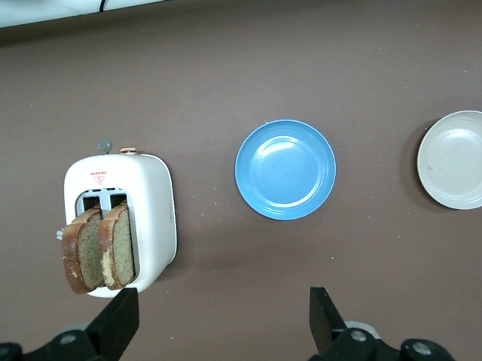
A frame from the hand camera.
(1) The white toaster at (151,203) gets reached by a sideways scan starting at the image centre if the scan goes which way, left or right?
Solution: left
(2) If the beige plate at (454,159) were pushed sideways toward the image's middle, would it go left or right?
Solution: left
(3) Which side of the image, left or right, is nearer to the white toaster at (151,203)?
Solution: left
